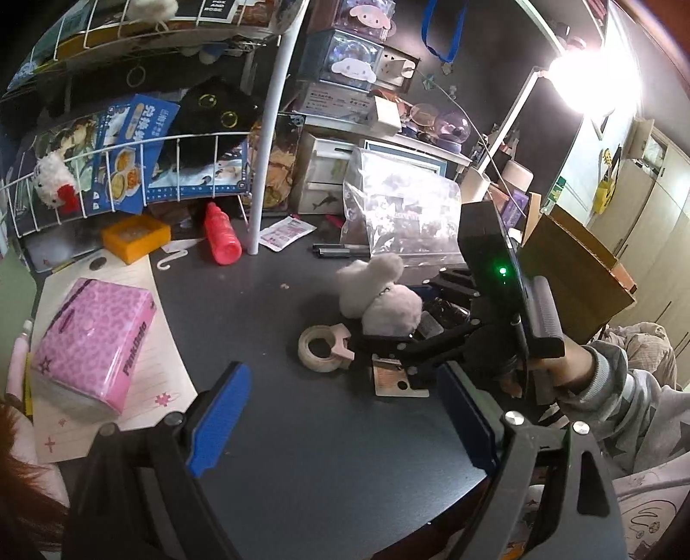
The physical width of the white plush toy at pixel (389, 309) comes out to 7.2 cm.
The camera sees the orange box at pixel (133, 238) at a depth of 22.0 cm.
The white plush toy at pixel (389, 309) has a depth from the camera of 22.7 cm.
